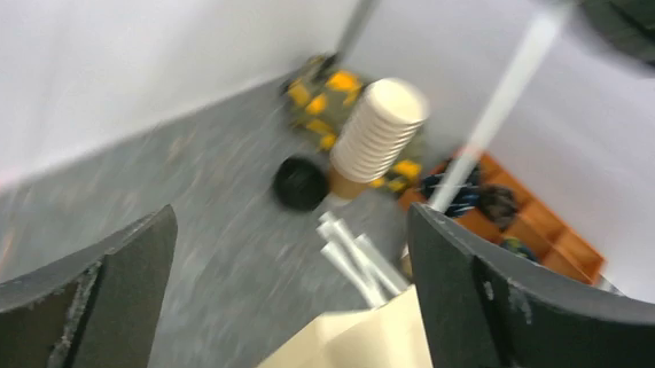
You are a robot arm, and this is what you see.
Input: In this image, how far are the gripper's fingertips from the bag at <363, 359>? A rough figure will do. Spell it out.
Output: Twenty-eight centimetres.
